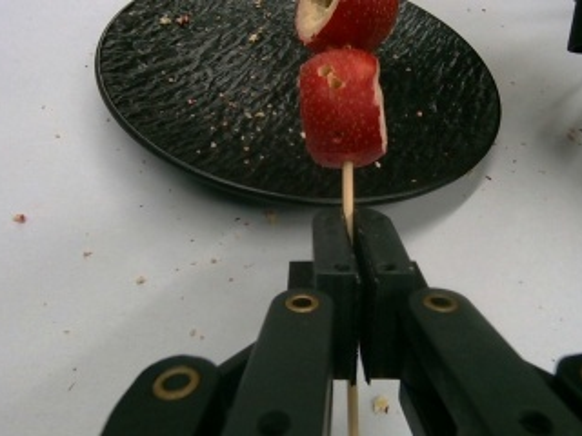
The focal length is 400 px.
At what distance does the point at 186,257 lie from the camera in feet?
0.508

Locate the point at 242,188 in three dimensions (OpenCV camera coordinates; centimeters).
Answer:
(-1.8, -1.1, 14.7)

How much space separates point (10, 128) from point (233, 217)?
0.115 metres

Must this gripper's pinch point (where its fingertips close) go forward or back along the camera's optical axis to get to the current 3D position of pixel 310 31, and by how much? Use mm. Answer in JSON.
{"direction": "back", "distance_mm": 21}

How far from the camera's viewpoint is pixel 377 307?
75 mm

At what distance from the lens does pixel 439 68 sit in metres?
0.230

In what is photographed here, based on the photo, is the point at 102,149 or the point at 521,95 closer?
the point at 102,149

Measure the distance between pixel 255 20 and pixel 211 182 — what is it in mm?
147

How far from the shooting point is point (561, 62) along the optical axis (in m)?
0.283

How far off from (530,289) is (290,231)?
0.340ft

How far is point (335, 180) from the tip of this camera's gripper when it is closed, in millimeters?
55

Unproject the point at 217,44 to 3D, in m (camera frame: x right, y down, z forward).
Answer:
(-0.042, -0.099, 0.227)

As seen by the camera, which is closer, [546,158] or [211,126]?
[211,126]

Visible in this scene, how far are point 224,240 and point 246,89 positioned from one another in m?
0.089

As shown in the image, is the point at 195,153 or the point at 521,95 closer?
the point at 195,153

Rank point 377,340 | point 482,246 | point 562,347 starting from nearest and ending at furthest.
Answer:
1. point 377,340
2. point 562,347
3. point 482,246

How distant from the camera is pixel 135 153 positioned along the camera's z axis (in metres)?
0.185

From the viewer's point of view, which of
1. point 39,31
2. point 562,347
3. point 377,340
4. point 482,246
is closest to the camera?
point 377,340

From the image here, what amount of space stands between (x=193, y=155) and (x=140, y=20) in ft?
0.361

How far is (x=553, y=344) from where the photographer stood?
0.146 meters

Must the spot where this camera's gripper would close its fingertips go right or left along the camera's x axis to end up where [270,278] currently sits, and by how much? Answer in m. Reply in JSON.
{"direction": "left", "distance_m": 0.022}

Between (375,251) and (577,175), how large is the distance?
7.44 inches

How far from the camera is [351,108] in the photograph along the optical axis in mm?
82

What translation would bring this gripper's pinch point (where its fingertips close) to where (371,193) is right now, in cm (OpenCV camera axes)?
(1.8, -1.7, 4.2)

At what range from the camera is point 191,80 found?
0.202 metres

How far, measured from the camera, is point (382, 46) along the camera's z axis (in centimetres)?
24.5

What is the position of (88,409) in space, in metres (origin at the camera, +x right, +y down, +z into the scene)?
(-0.061, 0.058, 0.120)
